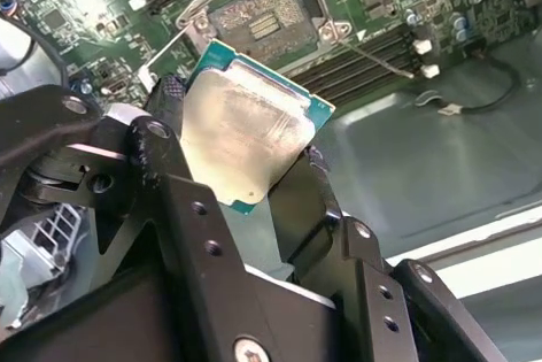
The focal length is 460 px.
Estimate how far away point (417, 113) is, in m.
0.312
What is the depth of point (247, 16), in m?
0.300
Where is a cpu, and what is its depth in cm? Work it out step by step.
Position in the image: (248, 136)
Edges: (189, 79), (291, 166)
Apparent size = sqrt((291 - 189)^2 + (166 - 79)^2) = 134 px
True size: about 4.2 cm
Distance = focal length * true size / apparent size = 460 * 4.2 / 134 = 14.4 cm
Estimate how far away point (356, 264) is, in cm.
10.0
